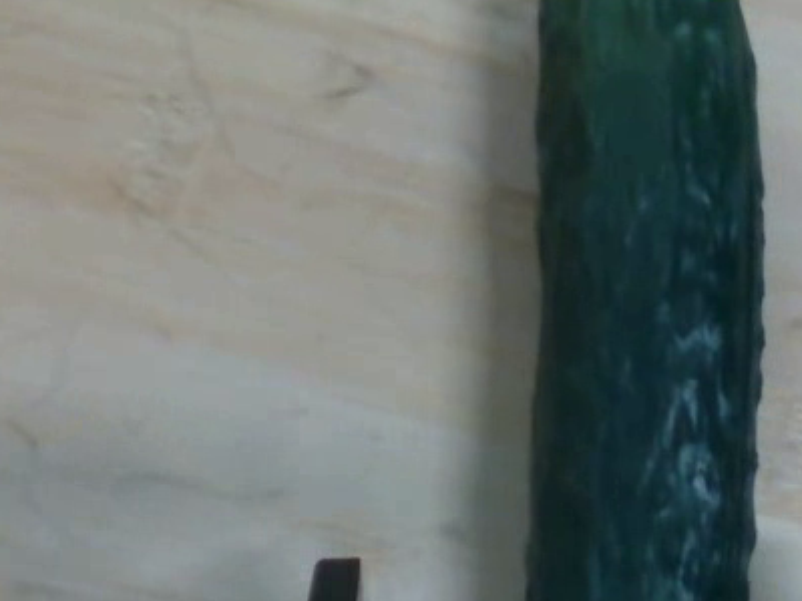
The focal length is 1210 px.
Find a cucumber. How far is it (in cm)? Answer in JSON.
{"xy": [650, 382], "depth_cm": 19.6}
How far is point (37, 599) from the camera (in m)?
0.223
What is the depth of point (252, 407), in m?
0.228
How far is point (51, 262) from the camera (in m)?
0.230
